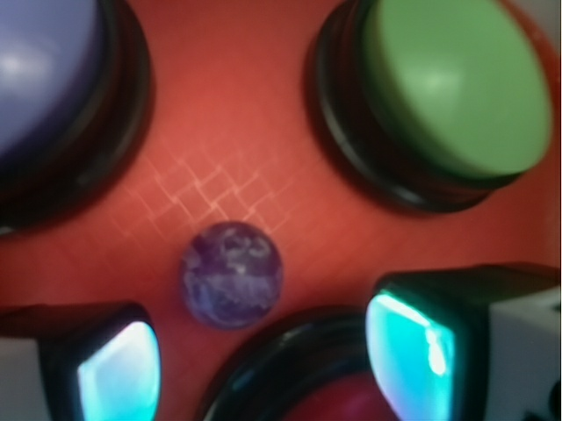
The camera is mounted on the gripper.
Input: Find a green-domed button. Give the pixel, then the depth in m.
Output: (457, 83), 0.073 metres
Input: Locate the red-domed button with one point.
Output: (290, 378)
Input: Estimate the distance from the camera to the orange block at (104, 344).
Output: I can't spot any orange block.
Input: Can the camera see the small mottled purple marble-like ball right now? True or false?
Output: True
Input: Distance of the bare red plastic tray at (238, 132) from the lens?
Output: It's about 0.089 metres away.
